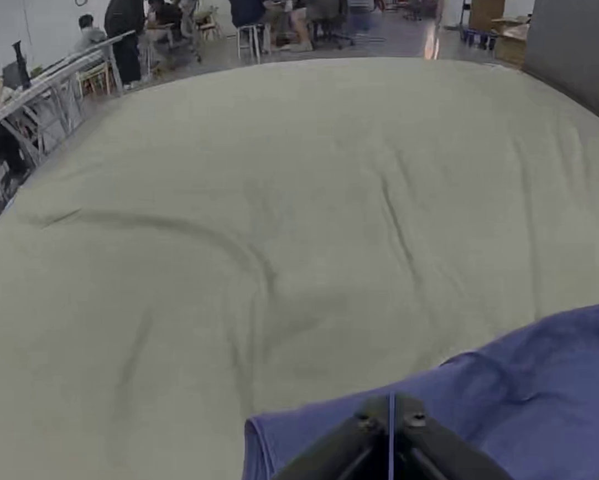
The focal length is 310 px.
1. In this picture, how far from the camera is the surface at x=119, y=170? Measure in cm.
66.2
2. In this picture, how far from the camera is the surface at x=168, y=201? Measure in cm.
52.8
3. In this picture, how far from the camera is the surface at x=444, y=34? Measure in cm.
516.7
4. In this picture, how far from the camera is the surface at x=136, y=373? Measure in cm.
30.4
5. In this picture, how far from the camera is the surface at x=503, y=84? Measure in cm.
90.1
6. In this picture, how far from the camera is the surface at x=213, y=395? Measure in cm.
27.7
